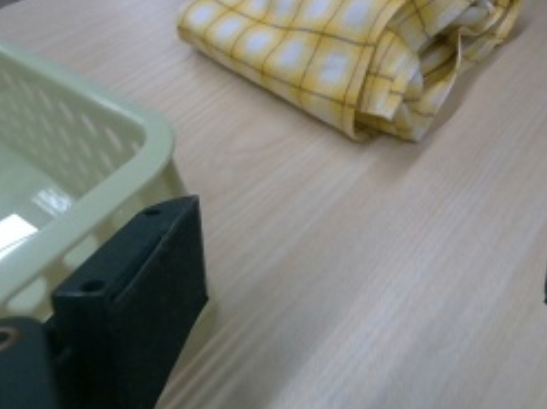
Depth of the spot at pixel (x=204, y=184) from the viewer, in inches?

Approximately 9.5 in.

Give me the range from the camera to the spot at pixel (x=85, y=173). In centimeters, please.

Approximately 21.0 cm.

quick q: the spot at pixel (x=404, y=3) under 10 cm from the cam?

No.

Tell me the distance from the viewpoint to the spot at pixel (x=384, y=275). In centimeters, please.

Approximately 18.4 cm.

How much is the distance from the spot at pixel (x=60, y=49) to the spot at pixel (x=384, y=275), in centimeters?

Approximately 31.7 cm.

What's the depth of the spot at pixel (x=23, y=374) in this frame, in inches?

Approximately 2.4 in.

